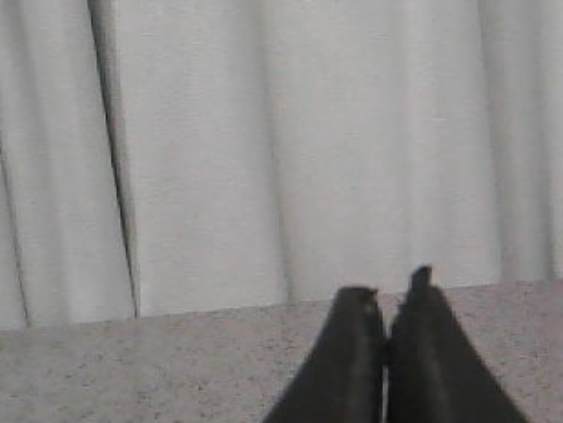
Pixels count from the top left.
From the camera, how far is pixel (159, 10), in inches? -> I'd estimate 23.4 inches.
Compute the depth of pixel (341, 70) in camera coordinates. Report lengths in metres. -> Pixel (341, 70) sits about 0.625 metres away.
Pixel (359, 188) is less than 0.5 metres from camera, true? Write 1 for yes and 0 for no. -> 0
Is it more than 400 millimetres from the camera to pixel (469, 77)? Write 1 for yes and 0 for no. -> 1
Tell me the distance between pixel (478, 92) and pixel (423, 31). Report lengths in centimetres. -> Somewhere around 6.2 centimetres.
